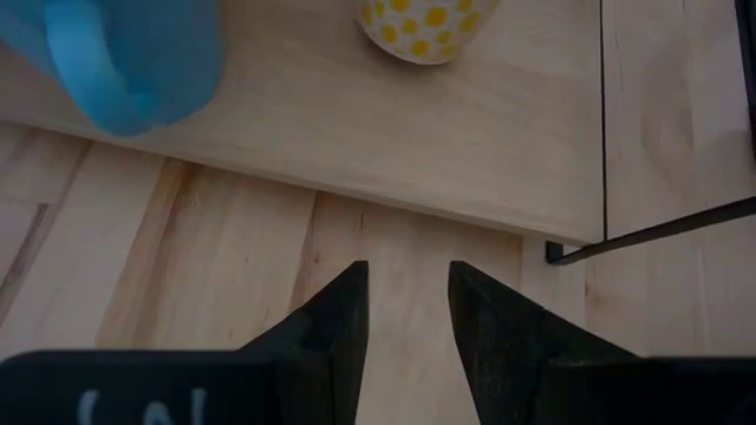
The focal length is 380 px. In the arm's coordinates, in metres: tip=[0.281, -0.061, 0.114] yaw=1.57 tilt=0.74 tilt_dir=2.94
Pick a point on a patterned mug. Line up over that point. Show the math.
Patterned mug: pixel (421, 30)
Where the gripper would land: (361, 323)
Offset right in the image: about 0.015 m
Offset up in the image: about 0.131 m
Image right, in the arm's axes = (cos(yaw), sin(yaw)) = (cos(1.57), sin(1.57)) = (0.001, 1.000)
Image up, in the arm's axes = (-sin(yaw), cos(yaw)) = (-1.000, 0.001)
Move = offset right * image right + offset up * image up = 0.015 * (0.001, 1.000) + 0.131 * (-1.000, 0.001) = (-0.131, 0.015) m
Goal = tip + move = (0.281, -0.061) + (-0.131, 0.015) = (0.150, -0.046) m
Length of the move = sqrt((-0.131)^2 + 0.015^2) = 0.132 m
Lined up before the move (within 0.02 m)? 0.132 >= 0.02, so no
